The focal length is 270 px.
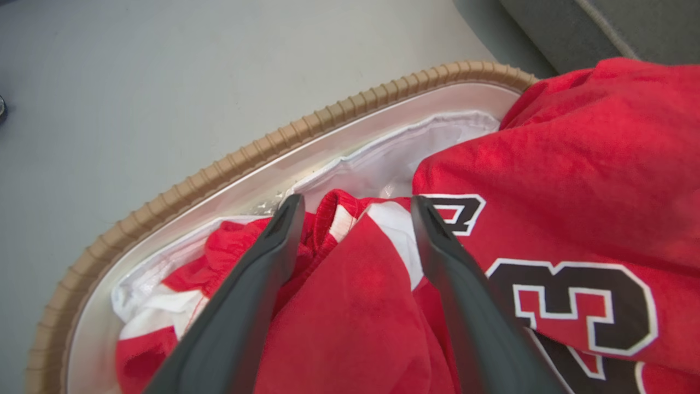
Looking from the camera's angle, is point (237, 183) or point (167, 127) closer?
point (237, 183)

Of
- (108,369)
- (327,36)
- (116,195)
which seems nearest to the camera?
(108,369)

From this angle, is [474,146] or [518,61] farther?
[518,61]

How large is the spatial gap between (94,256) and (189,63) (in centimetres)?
27.8

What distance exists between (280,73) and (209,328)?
0.319 m

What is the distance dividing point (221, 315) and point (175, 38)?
14.88 inches

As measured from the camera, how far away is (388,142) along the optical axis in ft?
0.621

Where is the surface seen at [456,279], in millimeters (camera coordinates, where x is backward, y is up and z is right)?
(-72, -25, 28)

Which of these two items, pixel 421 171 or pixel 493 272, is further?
pixel 421 171

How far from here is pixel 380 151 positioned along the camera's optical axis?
0.628ft

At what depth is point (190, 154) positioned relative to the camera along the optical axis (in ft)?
0.924

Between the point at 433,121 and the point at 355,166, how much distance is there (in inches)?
2.54

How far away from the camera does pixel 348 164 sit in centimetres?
18.6

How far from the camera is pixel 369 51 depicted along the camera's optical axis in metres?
0.350

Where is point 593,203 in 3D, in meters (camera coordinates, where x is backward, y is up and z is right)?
(-0.117, -0.007, 0.108)

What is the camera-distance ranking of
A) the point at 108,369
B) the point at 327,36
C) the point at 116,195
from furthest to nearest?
1. the point at 327,36
2. the point at 116,195
3. the point at 108,369

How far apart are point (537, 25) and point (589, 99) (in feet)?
0.794

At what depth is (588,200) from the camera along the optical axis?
0.117 meters

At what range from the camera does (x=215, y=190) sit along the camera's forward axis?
137 mm

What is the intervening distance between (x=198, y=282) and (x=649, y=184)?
19.5 cm

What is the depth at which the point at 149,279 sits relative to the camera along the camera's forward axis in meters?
0.129

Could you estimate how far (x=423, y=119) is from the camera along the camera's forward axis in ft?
0.626

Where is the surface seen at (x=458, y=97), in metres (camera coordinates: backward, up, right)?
(-0.180, 0.060, 0.071)
